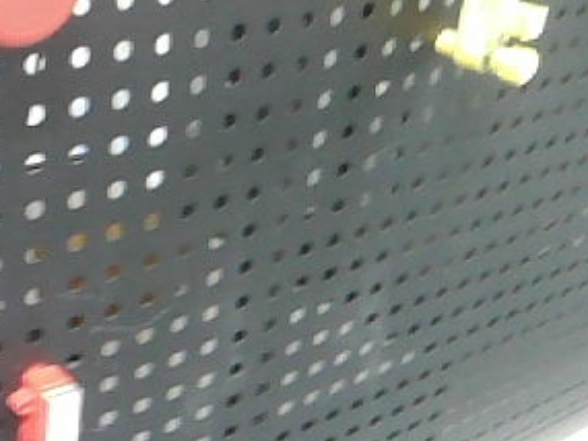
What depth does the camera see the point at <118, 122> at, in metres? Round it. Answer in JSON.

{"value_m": 0.32}

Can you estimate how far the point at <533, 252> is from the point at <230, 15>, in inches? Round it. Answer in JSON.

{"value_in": 10}

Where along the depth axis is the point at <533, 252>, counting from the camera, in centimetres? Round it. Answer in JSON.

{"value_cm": 54}

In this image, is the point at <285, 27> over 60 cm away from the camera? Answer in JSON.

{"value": false}

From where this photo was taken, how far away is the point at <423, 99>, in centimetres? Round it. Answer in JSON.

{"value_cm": 42}

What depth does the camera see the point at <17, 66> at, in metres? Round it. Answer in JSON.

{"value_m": 0.29}

